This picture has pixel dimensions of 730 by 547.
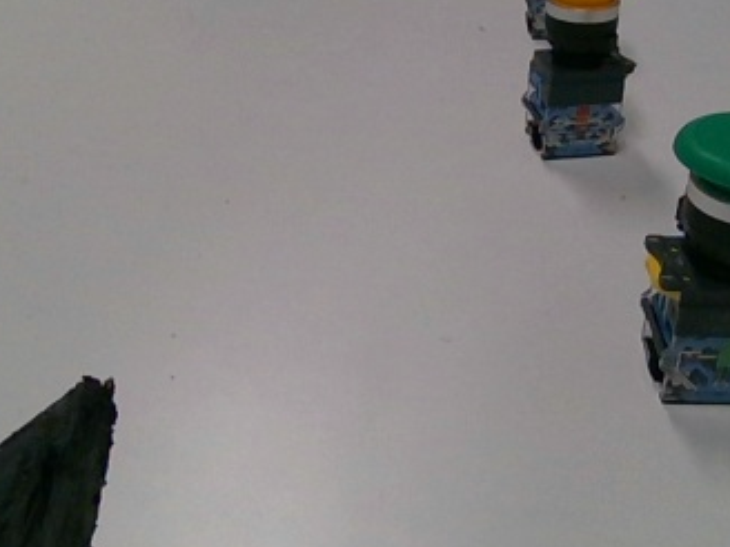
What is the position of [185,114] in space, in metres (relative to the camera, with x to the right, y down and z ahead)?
(-0.083, -0.074, 0.408)

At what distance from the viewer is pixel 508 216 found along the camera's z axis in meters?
0.33

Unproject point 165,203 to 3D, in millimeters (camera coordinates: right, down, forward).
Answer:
(-77, -27, 344)

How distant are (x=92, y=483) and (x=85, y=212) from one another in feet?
0.84

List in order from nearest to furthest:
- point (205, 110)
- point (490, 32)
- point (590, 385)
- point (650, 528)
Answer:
point (650, 528) < point (590, 385) < point (205, 110) < point (490, 32)

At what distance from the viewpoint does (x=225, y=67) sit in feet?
1.48

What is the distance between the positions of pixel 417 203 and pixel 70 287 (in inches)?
5.09

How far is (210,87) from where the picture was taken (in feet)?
1.42

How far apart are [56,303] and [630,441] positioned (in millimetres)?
184

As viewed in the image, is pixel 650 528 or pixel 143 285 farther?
pixel 143 285

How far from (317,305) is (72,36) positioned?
0.29 meters

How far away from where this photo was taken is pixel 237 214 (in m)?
0.34

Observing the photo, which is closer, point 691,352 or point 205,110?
point 691,352

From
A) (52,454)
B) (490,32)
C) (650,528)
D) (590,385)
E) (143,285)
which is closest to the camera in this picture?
(52,454)

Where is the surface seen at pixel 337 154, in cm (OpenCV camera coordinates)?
(-1.2, -5.1, 37.3)

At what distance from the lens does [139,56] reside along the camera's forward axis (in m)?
0.47

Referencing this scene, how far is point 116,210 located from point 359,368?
0.430 feet

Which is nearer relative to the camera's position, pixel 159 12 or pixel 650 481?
pixel 650 481

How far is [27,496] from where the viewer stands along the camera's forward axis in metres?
0.08

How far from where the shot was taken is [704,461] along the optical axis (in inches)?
9.12

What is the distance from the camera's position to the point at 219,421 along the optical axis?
249 millimetres

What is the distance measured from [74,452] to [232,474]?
0.14m

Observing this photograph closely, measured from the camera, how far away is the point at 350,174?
35.9 centimetres
